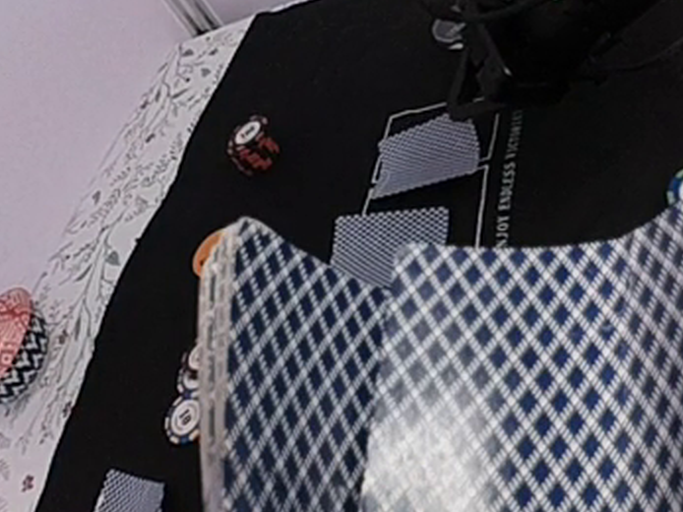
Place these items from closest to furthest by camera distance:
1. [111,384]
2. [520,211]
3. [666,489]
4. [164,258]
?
1. [666,489]
2. [520,211]
3. [111,384]
4. [164,258]

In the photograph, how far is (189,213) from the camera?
0.601 meters

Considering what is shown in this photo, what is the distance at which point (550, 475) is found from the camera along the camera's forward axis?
7.8cm

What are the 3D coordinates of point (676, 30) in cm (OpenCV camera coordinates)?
(24.2, -16.9, 43.1)

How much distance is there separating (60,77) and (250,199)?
0.350 m

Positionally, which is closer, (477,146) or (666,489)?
(666,489)

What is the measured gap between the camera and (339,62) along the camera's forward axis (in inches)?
24.74

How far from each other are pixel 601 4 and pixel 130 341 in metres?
0.429

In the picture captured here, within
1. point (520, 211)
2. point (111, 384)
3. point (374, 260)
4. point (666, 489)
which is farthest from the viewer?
point (111, 384)

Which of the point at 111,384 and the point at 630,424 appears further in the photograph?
the point at 111,384

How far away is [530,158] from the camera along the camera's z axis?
1.413ft

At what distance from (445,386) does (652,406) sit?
0.089 ft

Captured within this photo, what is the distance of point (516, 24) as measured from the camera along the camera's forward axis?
36.2 centimetres

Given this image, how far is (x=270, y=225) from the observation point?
20.91 inches

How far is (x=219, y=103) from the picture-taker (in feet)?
2.299

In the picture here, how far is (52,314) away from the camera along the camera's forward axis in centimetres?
64.1

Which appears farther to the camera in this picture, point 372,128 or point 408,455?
point 372,128

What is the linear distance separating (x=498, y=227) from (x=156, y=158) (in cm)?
43.3

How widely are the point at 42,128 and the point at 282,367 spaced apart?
2.414ft

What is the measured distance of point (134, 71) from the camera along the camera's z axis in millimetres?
835

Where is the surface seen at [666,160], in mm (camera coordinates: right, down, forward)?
(197, -59, 373)

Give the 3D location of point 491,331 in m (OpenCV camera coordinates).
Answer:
(0.020, 0.010, 0.089)

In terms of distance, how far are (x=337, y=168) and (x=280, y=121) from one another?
4.57 inches
